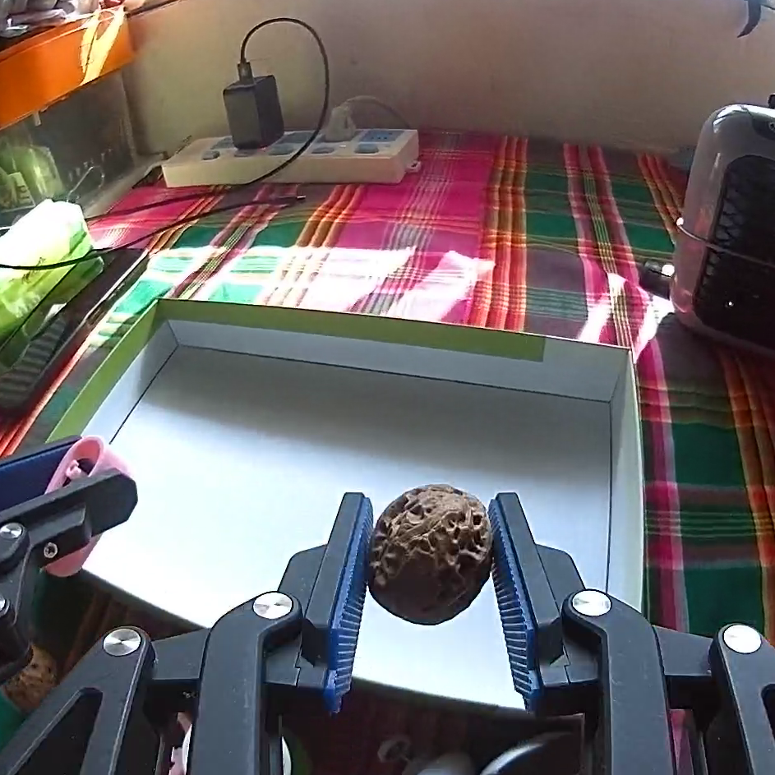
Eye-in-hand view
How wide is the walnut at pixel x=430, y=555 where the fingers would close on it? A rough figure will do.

around 26 mm

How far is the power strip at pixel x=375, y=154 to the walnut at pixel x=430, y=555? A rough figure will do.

around 372 mm

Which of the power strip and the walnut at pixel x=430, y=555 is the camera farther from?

the power strip

